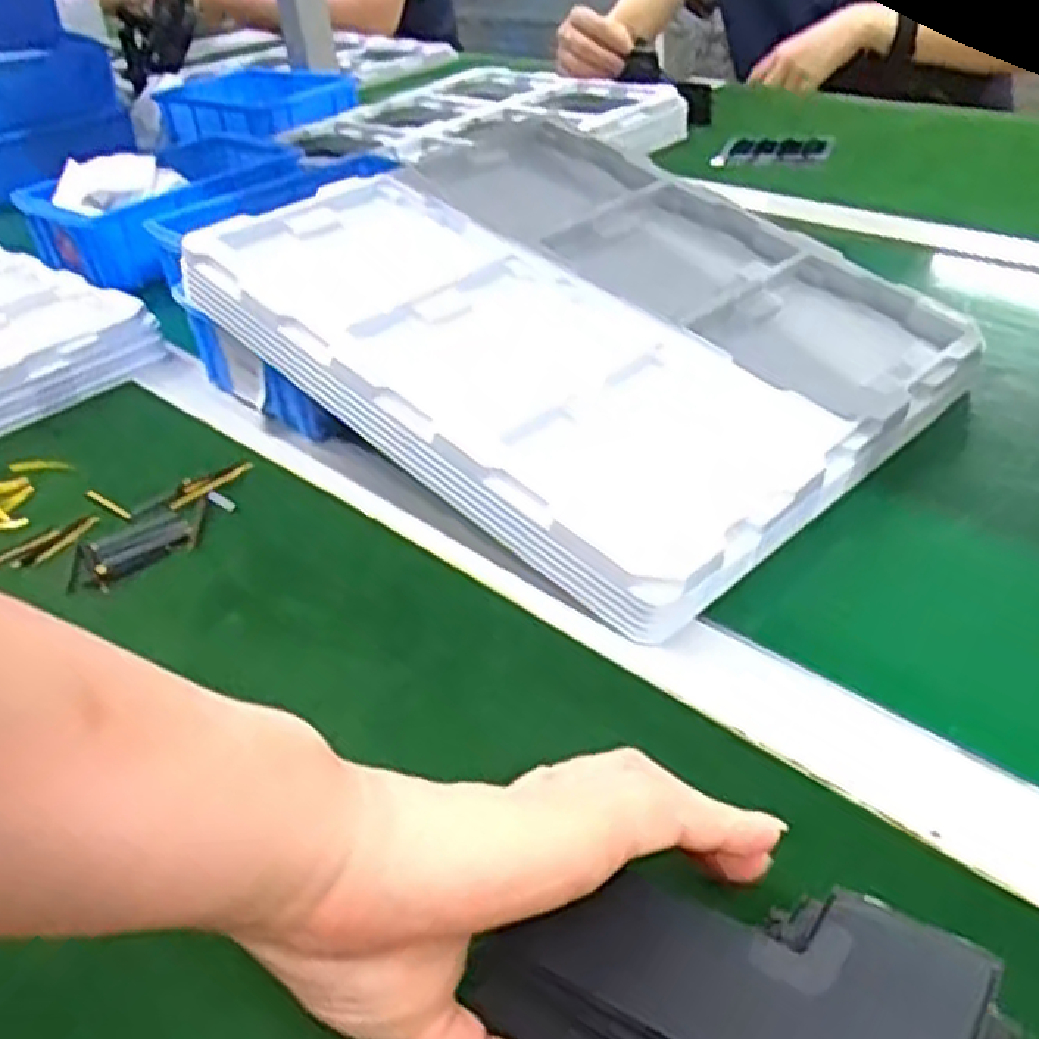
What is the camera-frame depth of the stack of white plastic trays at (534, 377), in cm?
55.6
